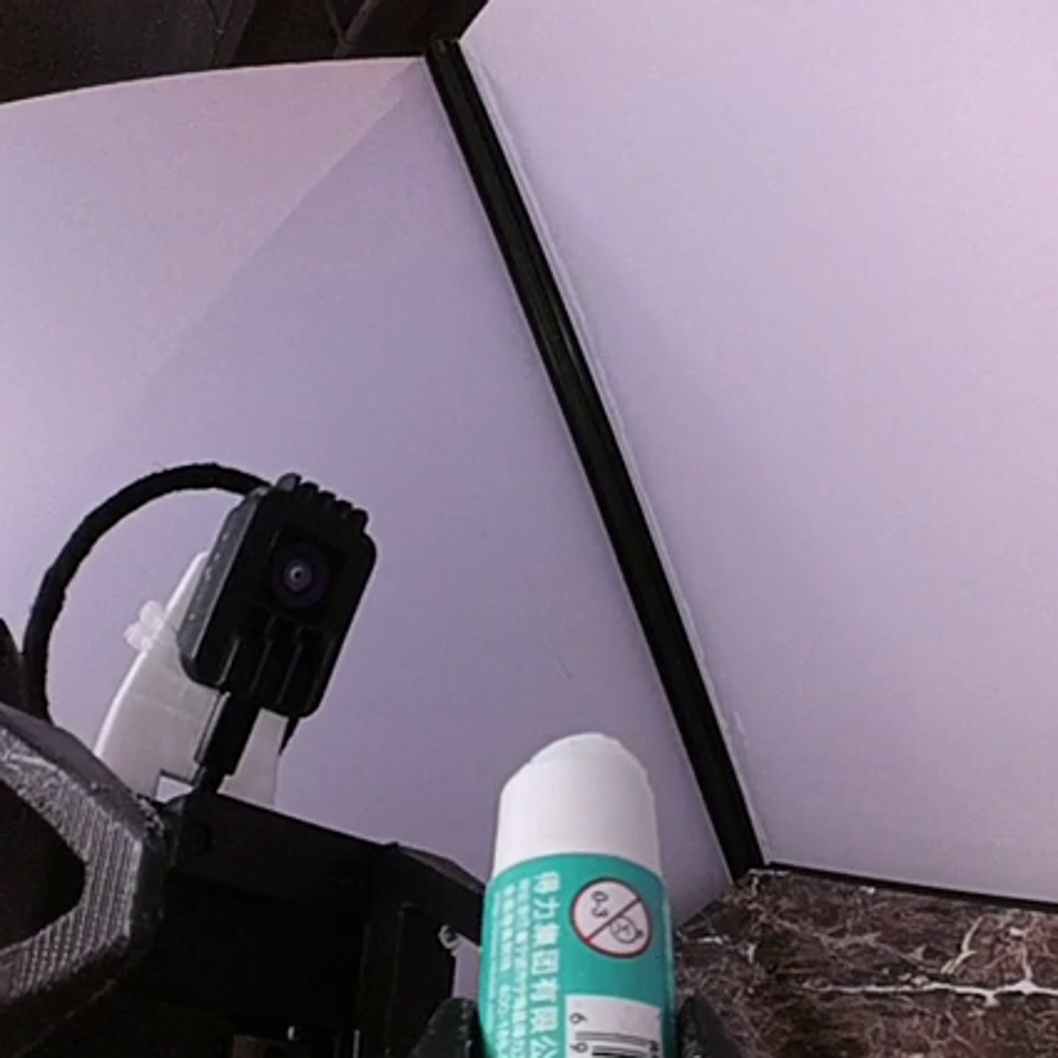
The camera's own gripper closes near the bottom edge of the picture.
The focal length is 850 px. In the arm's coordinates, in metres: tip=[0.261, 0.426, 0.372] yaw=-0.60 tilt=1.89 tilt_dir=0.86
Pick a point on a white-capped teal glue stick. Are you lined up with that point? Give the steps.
White-capped teal glue stick: at (576, 982)
Spot straight below the gripper: (574, 1032)
Offset right in the picture: about 0.005 m
Offset up in the picture: about -0.009 m, after correcting for the viewing angle (in raw pixels, the point is above the landing spot)
Picture right, in the arm's axes = (cos(yaw), sin(yaw)) = (cos(-0.60), sin(-0.60)) = (0.825, -0.565)
Picture up, in the arm's axes = (-sin(yaw), cos(yaw)) = (0.565, 0.825)
Move = offset right * picture right + offset up * picture up = 0.005 * (0.825, -0.565) + (-0.009) * (0.565, 0.825) = (-0.001, -0.010) m
Target = tip + move = (0.261, 0.426) + (-0.001, -0.010) = (0.260, 0.416) m
Length of the move = sqrt((-0.001)^2 + (-0.010)^2) = 0.010 m
Lined up (within 0.02 m)? 0.010 < 0.02, so yes
